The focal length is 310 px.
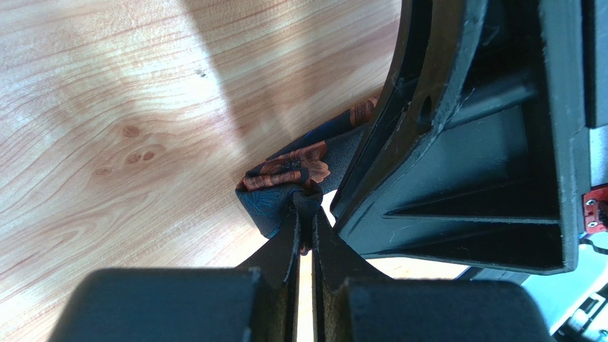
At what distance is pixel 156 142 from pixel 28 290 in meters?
0.08

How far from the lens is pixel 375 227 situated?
111 millimetres

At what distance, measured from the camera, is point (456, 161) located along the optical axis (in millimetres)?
89

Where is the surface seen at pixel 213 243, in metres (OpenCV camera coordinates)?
(-0.047, 0.034, 0.153)

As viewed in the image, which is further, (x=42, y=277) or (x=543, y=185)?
(x=42, y=277)

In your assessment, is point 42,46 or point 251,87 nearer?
point 42,46

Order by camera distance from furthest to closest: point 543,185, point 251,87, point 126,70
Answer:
point 251,87 → point 126,70 → point 543,185

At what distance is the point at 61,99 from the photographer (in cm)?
10.0

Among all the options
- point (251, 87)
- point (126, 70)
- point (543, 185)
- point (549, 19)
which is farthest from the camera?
point (251, 87)

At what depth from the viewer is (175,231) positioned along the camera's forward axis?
0.460ft

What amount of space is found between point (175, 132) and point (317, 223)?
0.219 ft

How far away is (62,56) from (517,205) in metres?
0.14

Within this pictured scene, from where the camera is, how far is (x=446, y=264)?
0.984 feet

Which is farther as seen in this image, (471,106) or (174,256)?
(174,256)

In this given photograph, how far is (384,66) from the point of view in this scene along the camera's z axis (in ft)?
0.53

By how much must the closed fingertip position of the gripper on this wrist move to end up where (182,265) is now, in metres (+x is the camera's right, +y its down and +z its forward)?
(-0.061, 0.025, 0.000)

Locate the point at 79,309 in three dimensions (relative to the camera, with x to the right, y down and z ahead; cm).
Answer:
(-2.3, 1.4, 3.1)

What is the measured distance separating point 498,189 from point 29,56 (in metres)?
0.15

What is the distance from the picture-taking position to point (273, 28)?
0.12 m

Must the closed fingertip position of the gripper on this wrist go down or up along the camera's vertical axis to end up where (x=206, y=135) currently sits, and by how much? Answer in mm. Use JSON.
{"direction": "up", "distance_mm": 35}

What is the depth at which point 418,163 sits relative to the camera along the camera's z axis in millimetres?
91

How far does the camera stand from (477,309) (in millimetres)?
31

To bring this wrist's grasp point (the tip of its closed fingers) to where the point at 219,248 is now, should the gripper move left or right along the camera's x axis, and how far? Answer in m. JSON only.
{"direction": "left", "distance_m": 0.044}

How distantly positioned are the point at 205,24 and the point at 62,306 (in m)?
0.13

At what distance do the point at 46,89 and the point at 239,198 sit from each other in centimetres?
7.9

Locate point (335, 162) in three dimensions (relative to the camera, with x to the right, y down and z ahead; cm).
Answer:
(1.4, -0.6, 15.6)

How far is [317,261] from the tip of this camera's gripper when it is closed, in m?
0.07
